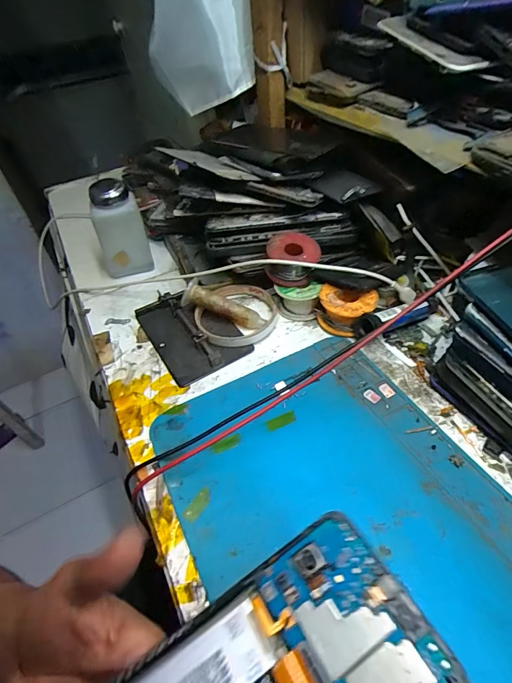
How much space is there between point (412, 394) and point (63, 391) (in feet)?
5.05

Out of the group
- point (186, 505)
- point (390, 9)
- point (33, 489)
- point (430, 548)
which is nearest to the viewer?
point (430, 548)

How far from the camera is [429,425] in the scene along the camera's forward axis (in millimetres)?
288

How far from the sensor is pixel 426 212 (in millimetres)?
398

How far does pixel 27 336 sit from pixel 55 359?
140 millimetres

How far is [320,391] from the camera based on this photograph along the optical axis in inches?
12.43

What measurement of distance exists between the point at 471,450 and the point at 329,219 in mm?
252

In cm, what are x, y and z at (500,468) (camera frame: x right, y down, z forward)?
(17.2, 8.9, 26.2)

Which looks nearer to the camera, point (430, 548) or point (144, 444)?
point (430, 548)

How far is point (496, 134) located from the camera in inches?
10.96

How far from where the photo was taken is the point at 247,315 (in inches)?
14.46

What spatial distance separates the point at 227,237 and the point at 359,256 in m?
0.15

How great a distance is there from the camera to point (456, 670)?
0.416 ft

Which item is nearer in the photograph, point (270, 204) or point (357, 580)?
point (357, 580)

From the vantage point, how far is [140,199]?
0.59 m

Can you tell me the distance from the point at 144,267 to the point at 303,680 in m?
0.43

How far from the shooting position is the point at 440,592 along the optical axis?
0.705 ft

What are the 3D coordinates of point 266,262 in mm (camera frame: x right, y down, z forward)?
(10, -76, 360)

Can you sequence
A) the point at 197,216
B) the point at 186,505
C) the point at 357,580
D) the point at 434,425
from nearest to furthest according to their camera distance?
the point at 357,580
the point at 186,505
the point at 434,425
the point at 197,216

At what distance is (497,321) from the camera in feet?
0.82

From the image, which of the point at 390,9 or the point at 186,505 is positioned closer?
the point at 186,505

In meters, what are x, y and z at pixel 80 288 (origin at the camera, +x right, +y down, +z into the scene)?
(-0.211, -0.063, 0.449)

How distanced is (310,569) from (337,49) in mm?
477
